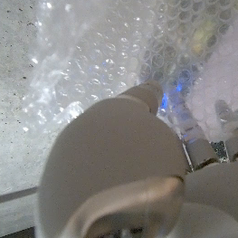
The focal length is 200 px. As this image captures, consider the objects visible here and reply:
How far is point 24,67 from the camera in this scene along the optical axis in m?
0.79

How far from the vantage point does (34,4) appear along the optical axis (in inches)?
26.53

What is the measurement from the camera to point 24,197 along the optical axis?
1238mm

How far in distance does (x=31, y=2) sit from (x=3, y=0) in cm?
6.5

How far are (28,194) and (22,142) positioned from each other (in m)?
0.37

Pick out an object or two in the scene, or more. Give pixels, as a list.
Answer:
- wrap (185, 35)

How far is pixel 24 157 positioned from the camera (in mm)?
1057

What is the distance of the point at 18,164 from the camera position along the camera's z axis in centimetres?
106.7

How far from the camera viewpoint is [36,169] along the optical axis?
1134mm

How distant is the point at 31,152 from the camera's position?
41.25 inches

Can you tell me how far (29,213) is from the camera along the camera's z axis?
134.6 cm

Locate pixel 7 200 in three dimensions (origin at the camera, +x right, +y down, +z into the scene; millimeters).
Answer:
(-526, 371, 1199)

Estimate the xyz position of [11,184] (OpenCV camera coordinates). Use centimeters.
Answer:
(-48.4, 28.2, 113.3)
